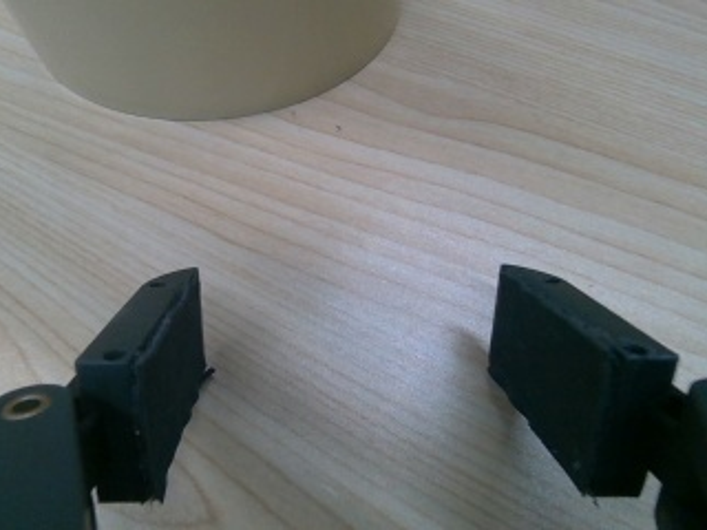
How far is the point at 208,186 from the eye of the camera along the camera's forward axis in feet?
0.426

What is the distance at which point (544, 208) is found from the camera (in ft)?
0.441

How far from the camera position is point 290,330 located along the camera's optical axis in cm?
11.0

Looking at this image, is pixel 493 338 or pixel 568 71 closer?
pixel 493 338

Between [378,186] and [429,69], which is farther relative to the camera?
[429,69]

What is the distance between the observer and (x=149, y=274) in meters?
0.115

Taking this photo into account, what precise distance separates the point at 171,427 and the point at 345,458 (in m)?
0.041

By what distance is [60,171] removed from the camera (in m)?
0.128

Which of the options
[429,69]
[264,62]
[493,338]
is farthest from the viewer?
[429,69]

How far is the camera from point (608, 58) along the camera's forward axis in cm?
16.9

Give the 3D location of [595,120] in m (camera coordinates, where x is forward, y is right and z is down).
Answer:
(0.153, 0.073, -0.044)

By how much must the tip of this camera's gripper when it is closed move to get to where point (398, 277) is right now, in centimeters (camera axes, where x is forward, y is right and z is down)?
(0.7, 1.3, -0.3)

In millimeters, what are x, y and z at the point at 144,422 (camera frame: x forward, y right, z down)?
(60, -27, 21)

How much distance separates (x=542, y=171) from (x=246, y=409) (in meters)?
0.103

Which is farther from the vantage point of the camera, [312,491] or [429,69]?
[429,69]

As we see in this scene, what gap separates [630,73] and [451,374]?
0.407 feet

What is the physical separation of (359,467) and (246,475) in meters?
0.023

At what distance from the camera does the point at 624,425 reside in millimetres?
66

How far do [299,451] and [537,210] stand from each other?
0.088 metres

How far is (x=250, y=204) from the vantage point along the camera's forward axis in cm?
12.8

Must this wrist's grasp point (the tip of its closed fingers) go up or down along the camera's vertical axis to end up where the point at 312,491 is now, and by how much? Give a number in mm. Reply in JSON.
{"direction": "down", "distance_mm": 38}

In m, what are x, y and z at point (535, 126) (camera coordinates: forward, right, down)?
(0.150, 0.054, -0.042)

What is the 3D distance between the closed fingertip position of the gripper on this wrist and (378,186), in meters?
0.036

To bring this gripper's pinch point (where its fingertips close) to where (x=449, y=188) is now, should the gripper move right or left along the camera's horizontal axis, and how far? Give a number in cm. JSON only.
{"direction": "right", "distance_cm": 2.8}

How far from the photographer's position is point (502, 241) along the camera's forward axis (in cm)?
12.8

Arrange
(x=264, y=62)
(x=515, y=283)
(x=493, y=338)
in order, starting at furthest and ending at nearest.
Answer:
(x=264, y=62), (x=493, y=338), (x=515, y=283)

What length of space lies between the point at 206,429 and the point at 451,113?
4.48 inches
